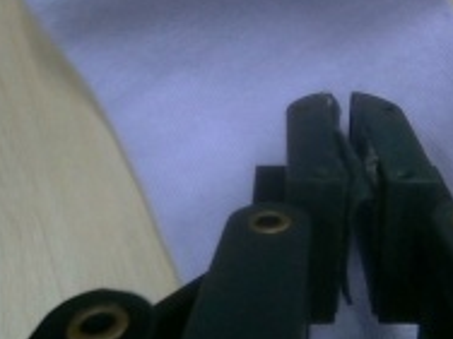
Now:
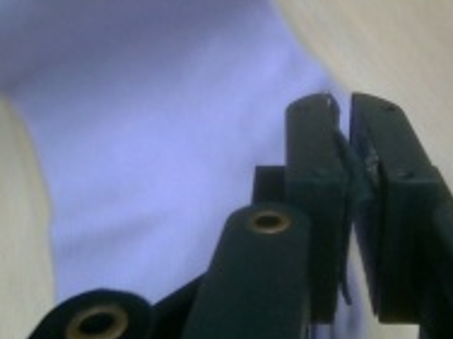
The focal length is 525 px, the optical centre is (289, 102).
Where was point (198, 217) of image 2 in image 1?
hidden
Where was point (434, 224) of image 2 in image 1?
on the gripper
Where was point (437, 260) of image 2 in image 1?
on the gripper
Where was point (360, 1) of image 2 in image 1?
out of view
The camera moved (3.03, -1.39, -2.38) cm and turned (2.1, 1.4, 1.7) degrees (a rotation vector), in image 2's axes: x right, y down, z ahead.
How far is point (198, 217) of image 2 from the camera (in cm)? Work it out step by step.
Same point in image 1: hidden, so can't triangulate
Depth ≈ 13.2 cm
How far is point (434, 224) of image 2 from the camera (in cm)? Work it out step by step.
Same point in image 1: it moves with the camera, so can't triangulate
Depth ≈ 7.0 cm
